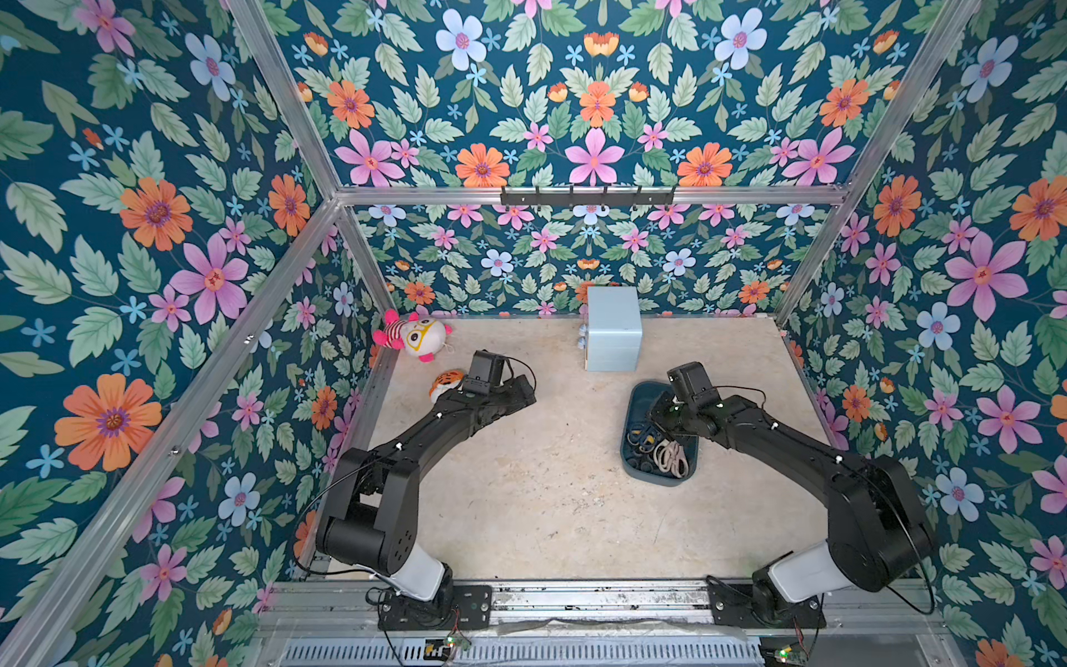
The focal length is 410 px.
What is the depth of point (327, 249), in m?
0.96
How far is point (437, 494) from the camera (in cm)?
89.7
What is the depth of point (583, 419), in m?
1.01
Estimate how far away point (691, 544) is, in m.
0.83
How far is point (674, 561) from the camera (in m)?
0.81
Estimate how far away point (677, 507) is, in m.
0.88
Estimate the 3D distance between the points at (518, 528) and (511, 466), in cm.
13.6
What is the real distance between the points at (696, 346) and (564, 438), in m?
0.48
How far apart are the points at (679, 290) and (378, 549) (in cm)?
101.0
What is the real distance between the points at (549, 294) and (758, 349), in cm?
61.8
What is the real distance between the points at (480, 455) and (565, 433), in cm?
20.6
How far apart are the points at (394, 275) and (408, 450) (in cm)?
78.9
